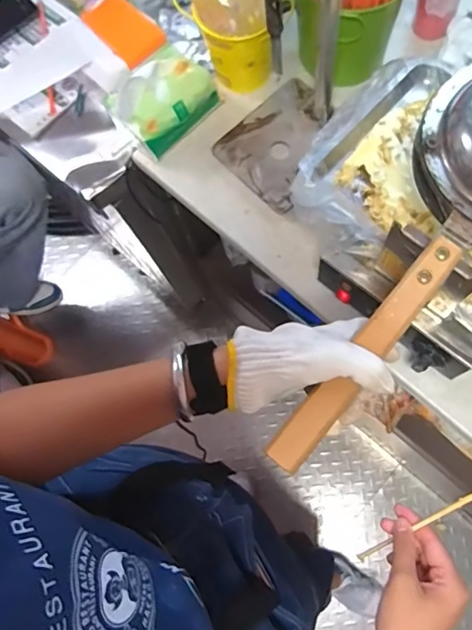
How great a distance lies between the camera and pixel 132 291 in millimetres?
1541

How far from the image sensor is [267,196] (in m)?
0.686

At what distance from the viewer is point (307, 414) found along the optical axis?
0.370m

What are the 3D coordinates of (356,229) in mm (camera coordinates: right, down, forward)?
(137, -93, 527)

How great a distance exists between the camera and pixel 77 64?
0.719 metres

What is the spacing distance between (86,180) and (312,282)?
1.270ft

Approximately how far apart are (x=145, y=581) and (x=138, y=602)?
0.015 metres

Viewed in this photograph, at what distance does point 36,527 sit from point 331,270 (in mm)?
419

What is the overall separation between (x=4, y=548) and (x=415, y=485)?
1237mm

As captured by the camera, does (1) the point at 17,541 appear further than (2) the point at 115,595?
No

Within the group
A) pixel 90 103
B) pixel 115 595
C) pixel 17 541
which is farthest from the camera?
pixel 90 103

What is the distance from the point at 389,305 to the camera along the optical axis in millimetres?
388

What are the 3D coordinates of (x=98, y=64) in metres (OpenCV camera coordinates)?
(-0.181, -0.340, 0.713)

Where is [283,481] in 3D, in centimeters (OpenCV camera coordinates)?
(14.0, 47.5, 131.7)

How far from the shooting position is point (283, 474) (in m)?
1.332

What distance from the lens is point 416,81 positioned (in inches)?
23.64

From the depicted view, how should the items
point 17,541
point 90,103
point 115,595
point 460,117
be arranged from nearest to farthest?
1. point 17,541
2. point 115,595
3. point 460,117
4. point 90,103

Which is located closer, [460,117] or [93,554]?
[93,554]

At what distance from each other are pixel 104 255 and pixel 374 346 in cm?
132.7

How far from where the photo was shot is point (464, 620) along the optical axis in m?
1.169

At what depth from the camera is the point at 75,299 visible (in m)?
1.556

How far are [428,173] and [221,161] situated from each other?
35.3 cm

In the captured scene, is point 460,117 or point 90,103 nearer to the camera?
point 460,117
